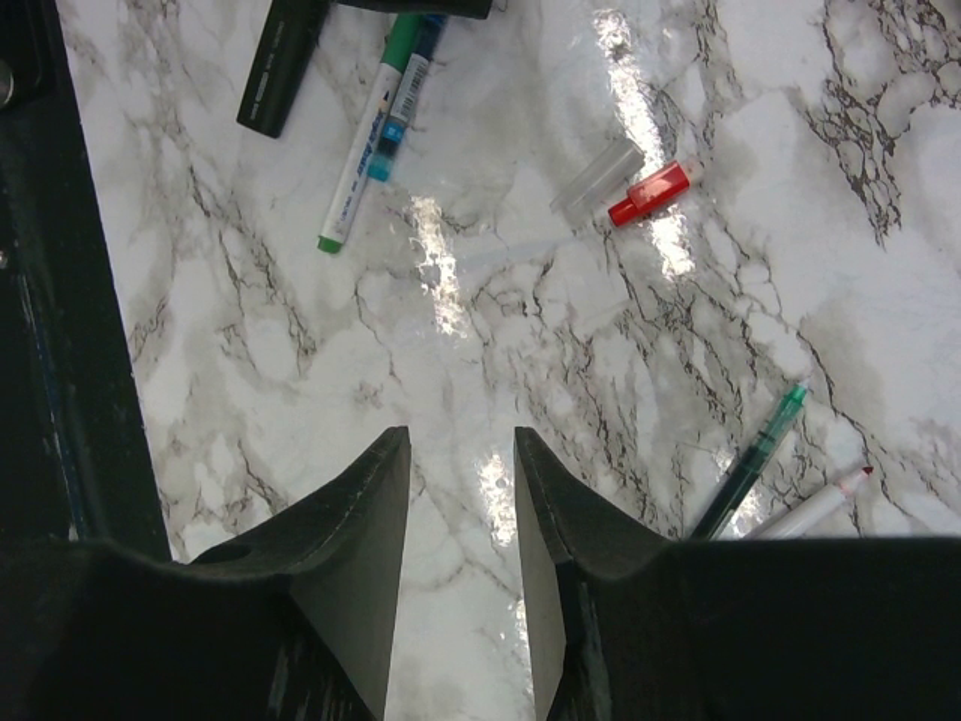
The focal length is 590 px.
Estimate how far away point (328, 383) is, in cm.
30.0
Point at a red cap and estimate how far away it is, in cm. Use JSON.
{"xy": [646, 196], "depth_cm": 24.4}
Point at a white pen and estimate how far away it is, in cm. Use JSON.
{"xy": [832, 496], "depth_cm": 23.5}
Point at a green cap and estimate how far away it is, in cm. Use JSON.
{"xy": [406, 29], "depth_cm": 27.2}
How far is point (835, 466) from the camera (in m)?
0.240
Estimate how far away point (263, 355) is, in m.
0.309
